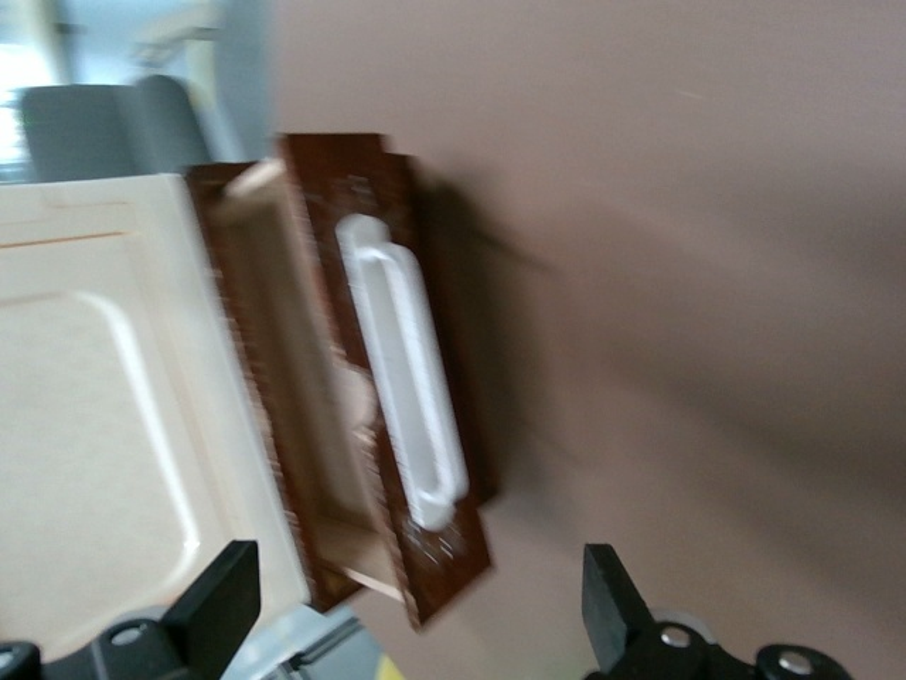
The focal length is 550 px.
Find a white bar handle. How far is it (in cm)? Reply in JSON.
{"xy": [404, 383], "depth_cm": 35.9}
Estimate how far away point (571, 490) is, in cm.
49.7
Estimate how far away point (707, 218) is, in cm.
33.8
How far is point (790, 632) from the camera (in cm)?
38.7
